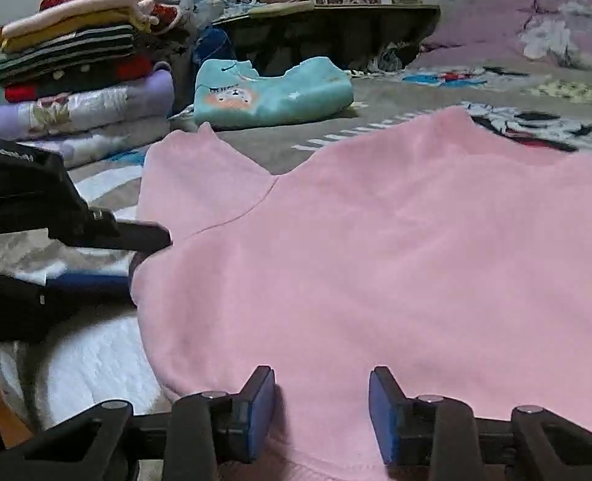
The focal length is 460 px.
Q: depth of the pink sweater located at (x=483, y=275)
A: 194 millimeters
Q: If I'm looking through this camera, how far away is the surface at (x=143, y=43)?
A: 497 millimeters
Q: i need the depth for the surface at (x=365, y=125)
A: 508 millimeters
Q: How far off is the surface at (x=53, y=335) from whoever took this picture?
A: 209 millimeters
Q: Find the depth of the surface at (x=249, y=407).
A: 97 millimeters
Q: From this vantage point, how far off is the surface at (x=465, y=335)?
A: 163 millimeters
